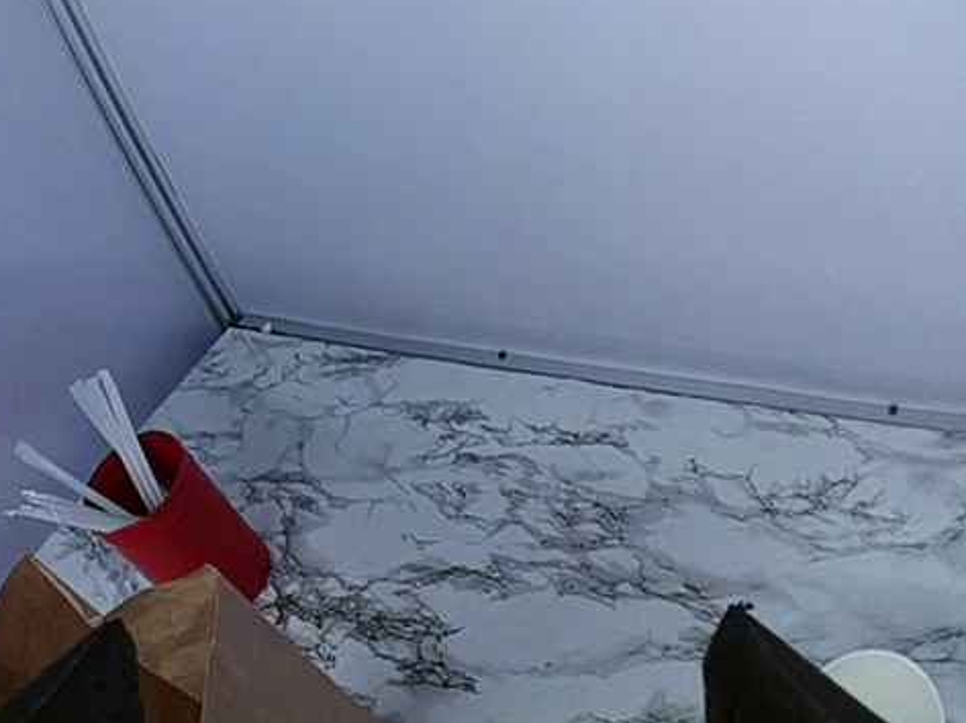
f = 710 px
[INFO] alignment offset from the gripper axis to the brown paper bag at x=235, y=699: 64mm left and 130mm down
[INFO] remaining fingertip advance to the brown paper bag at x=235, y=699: 74mm
